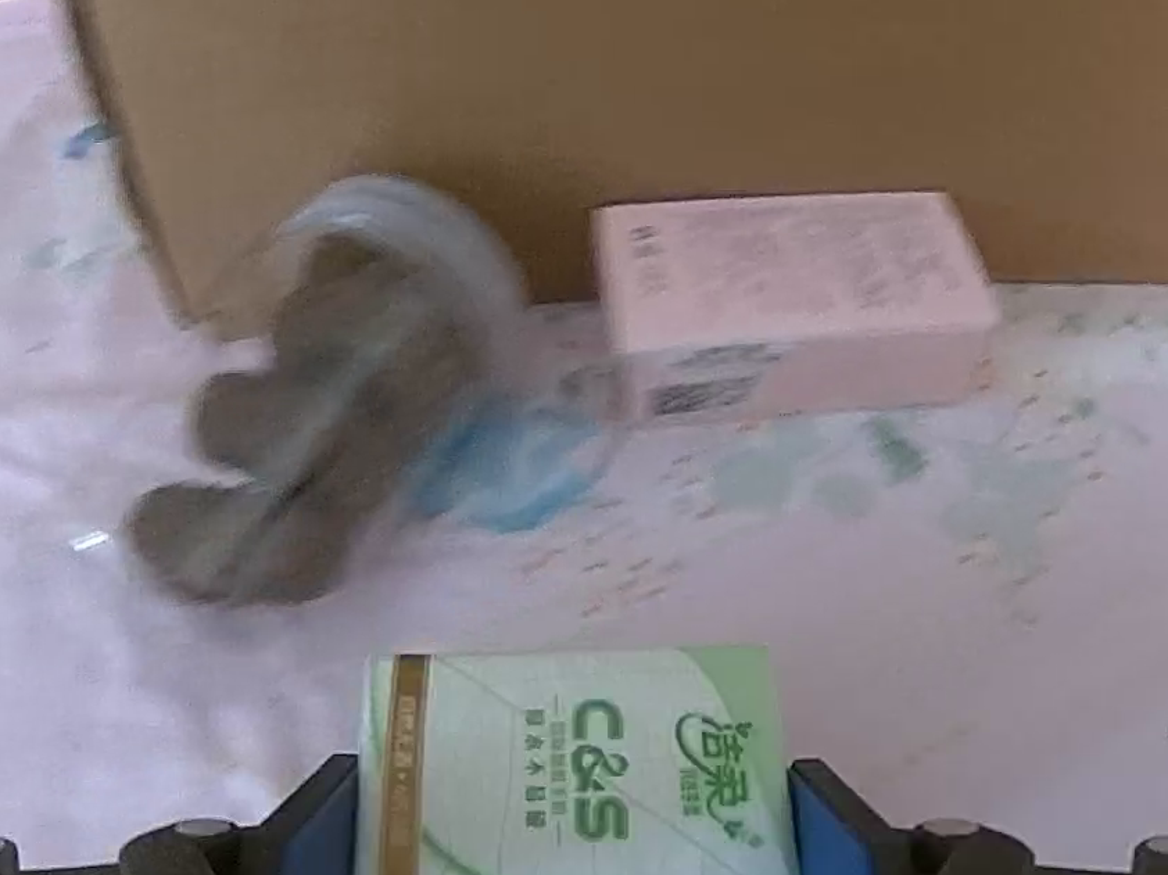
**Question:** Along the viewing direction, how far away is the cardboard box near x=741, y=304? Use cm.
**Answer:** The range from the camera to the cardboard box near x=741, y=304 is 20 centimetres.

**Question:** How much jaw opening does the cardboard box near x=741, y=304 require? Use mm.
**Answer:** The cardboard box near x=741, y=304 is roughly 46 millimetres across.

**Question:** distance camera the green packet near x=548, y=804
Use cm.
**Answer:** Measured from the camera, the green packet near x=548, y=804 is 14 centimetres away.

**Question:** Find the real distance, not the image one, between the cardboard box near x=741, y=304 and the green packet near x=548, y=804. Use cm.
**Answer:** The cardboard box near x=741, y=304 and the green packet near x=548, y=804 sit about 11 centimetres from each other.

